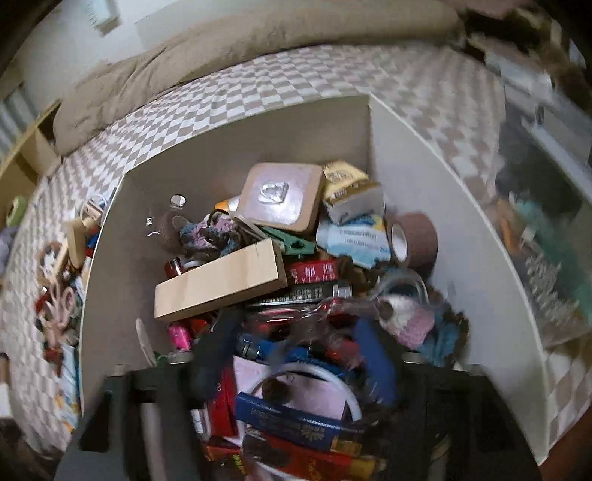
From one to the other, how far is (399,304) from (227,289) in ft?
0.373

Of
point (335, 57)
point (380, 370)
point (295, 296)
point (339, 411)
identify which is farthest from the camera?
point (335, 57)

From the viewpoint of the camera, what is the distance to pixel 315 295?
155 mm

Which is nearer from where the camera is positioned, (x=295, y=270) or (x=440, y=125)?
(x=295, y=270)

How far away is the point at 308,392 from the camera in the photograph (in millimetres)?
116

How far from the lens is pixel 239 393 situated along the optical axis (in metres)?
0.118

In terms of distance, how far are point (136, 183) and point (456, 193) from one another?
0.282 m

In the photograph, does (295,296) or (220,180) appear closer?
(295,296)

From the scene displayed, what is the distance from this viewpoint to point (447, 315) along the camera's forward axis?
114 millimetres

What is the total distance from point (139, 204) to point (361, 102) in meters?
0.245

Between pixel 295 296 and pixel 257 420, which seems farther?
pixel 295 296

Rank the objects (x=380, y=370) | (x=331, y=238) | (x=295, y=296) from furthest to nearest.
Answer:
(x=331, y=238)
(x=295, y=296)
(x=380, y=370)

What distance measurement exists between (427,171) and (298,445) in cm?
19.1

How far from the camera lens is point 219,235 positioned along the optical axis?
0.182m

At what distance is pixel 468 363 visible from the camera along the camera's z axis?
0.111 meters

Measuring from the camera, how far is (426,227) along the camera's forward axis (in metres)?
0.150

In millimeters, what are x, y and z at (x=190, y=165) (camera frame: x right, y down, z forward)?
(-106, -77, 210)

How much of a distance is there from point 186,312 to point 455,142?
42.1cm

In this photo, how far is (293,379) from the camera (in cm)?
12.3

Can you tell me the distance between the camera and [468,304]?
116 mm

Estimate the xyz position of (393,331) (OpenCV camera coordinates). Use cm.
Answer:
(5.5, 5.1, 11.5)

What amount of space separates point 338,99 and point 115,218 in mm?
231

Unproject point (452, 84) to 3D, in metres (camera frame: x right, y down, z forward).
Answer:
(0.395, -0.410, 0.390)
